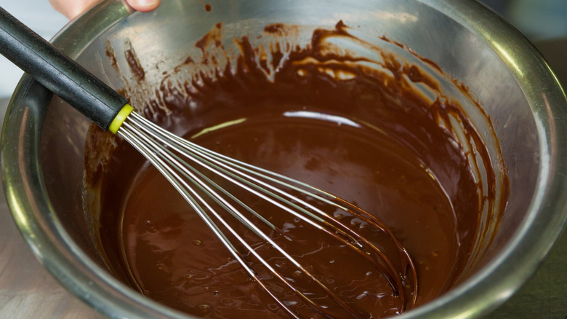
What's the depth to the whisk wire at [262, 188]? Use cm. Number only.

33.2

